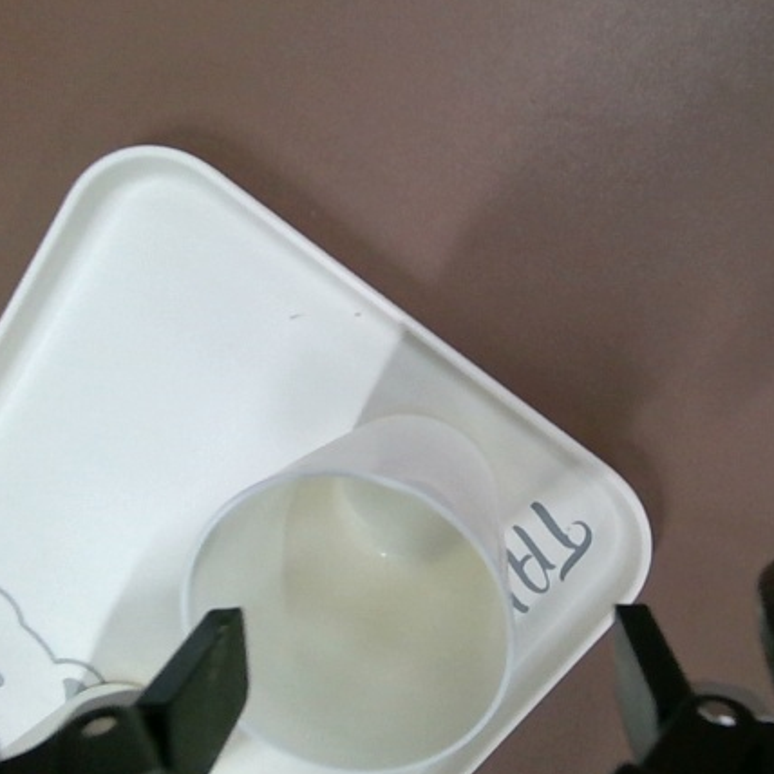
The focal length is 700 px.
> how far left-right is the white cup at (355, 628) relative to the hand
[inches]
Looks like 0.9 in to the left.
> How much farther forward along the tool axis is the white cup at (355, 628) than the fingertips in inches?
I'd say 1.5 in.
> In the picture from the camera on the wrist, what's the up/down difference between the white cup at (355, 628) and the gripper's direction line in inches?
Go 0.8 in down.
